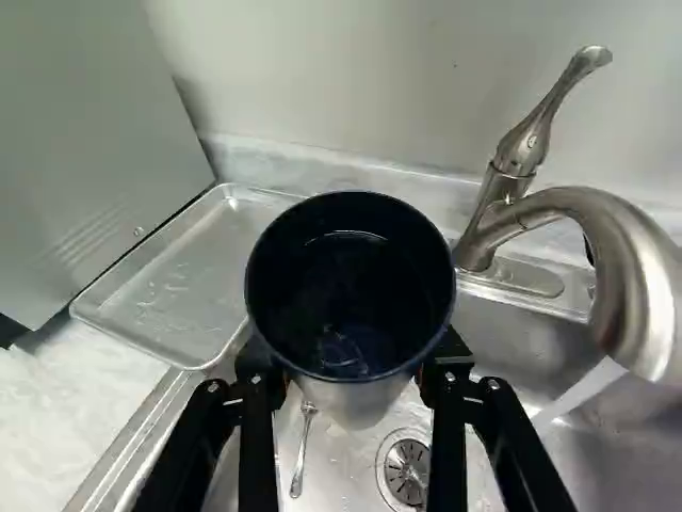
Depth estimate for the faucet @ (629, 251), please. Give it in m. Round it. -> 0.13 meters
From this vantage point, how far off is the tray @ (176, 289) (m)? Round it. -> 0.37 meters
What depth would a depth sensor at the camera report for point (248, 418) (m)? Round it. -> 0.11 meters
Point (126, 379) or point (436, 144), farther from camera? -> point (436, 144)
Check which of point (557, 18) and point (603, 273) is farther from the camera. -> point (557, 18)
Tell me the distance from the camera to point (329, 424). Give it in m. Round it. -> 0.44 meters
distance the tray @ (176, 289) and the faucet @ (629, 251)
Give it in m. Round it. -> 0.47 meters
How far off is point (191, 434) from whoever took this picture (m)? Round it. -> 0.10 meters
